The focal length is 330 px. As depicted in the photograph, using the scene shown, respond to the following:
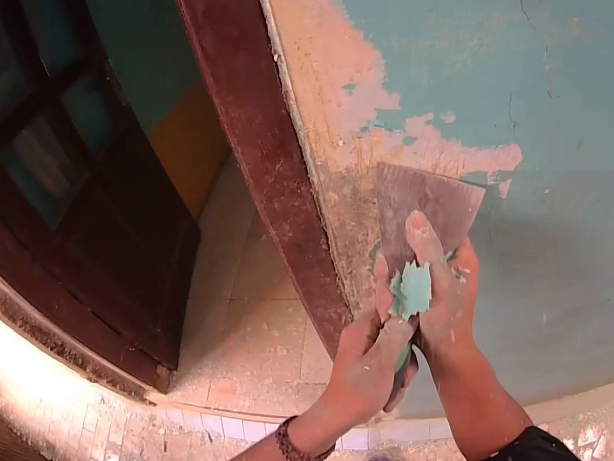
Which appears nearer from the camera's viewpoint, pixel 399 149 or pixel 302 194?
pixel 399 149

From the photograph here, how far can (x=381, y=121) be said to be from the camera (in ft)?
0.74

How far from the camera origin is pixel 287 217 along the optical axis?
31.6 cm

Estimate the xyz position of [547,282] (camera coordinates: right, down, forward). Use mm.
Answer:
(312, 69, 346)

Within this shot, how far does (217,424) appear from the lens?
50.31 inches

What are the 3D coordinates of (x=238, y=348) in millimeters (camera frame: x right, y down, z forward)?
(-302, 512, 1366)

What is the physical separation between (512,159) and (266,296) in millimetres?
1350

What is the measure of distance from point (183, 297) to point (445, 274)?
5.074 feet

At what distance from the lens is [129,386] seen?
1.21 metres

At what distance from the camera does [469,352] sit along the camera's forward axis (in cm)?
24.1

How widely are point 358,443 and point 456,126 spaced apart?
1.30 metres

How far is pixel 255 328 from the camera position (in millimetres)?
1404

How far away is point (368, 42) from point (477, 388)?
0.29 meters

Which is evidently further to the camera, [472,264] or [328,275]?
[328,275]

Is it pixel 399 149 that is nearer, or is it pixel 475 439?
pixel 399 149

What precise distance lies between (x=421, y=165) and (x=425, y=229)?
5.2 centimetres

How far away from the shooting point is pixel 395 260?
0.863 feet

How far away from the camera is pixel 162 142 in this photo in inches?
83.51

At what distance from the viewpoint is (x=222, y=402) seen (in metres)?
1.20

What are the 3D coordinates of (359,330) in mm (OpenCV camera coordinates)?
(43, 83, 266)

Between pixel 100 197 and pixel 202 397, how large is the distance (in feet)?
2.88
